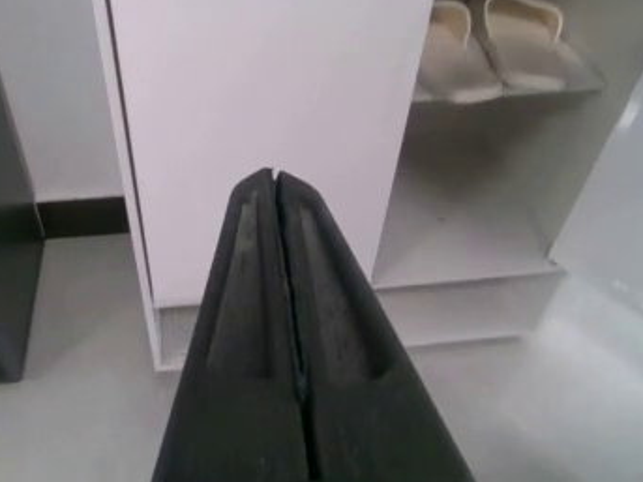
Query: The point at (160, 137) and the point at (74, 342): which one is nearer to the camera?
Result: the point at (160, 137)
Query: Tell me if the point at (201, 34) is beyond 60 centimeters from the camera.
Result: no
Query: How far from the camera would you say the point at (325, 145) is?
Result: 54.5 centimeters
Query: Which object, the point at (79, 120) or the point at (381, 27), has more distance to the camera?
Result: the point at (79, 120)
Query: In this picture, how far from the camera is the point at (602, 135)?
Result: 65.6 centimeters
